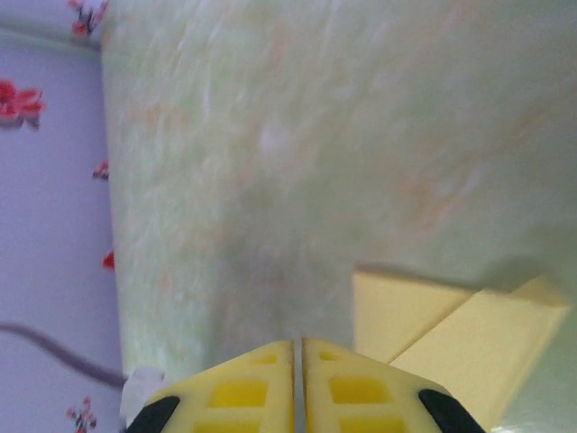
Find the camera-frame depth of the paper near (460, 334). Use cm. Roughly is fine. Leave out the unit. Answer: 14
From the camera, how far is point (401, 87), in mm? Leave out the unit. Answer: 150
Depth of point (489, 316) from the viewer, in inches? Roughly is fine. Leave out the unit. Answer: 5
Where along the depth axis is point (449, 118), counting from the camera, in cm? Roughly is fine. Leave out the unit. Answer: 13
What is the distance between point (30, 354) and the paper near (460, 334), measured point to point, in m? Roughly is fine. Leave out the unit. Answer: 0.70
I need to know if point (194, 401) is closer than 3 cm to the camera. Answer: no
